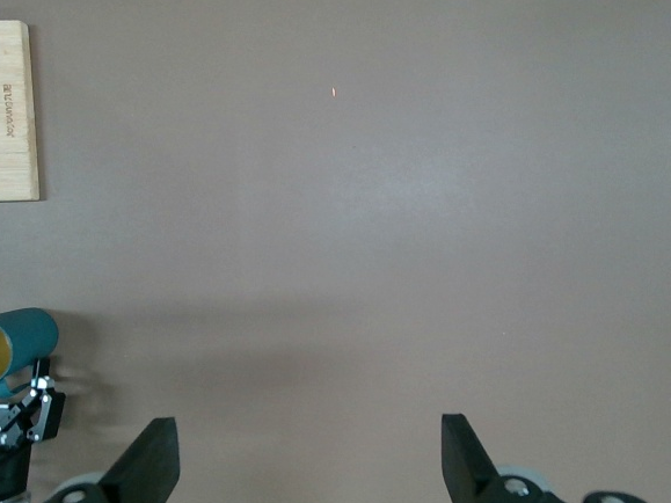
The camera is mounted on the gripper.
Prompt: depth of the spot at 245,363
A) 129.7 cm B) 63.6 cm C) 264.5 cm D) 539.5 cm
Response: B)

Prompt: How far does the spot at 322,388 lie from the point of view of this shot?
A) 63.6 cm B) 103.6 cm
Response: A)

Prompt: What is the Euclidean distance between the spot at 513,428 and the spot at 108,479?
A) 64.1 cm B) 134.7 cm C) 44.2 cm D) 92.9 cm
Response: A)

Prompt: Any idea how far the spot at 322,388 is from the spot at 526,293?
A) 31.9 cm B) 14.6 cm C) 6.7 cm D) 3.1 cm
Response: A)

